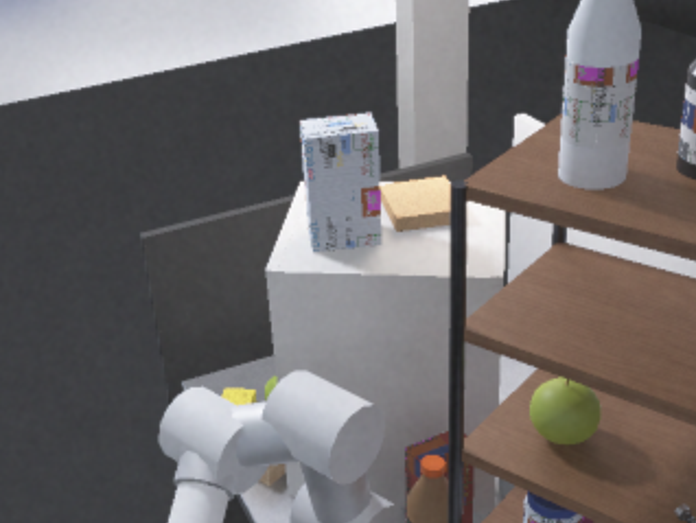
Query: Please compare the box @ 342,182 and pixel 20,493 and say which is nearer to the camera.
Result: box @ 342,182
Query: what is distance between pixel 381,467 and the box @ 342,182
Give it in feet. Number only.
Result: 1.5
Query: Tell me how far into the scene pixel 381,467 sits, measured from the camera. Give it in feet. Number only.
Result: 4.9
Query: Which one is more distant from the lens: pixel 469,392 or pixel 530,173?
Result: pixel 469,392
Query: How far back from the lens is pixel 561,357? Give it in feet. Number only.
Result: 3.2
